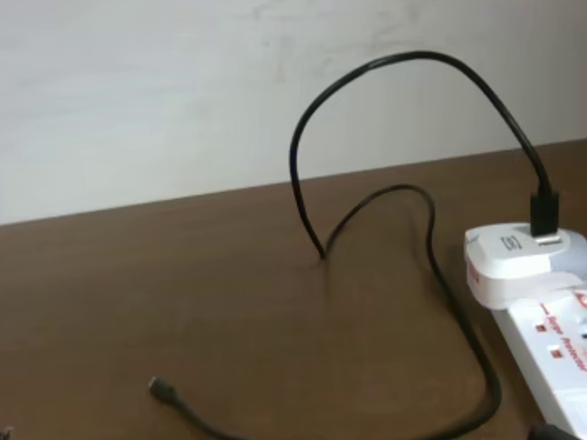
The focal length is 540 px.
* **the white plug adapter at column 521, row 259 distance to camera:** 33.8 cm
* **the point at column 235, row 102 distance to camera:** 60.0 cm
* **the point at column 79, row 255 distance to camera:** 55.0 cm
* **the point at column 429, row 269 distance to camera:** 44.4 cm
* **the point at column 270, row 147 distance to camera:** 62.4 cm
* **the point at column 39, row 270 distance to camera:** 53.2 cm
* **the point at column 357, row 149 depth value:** 63.1 cm
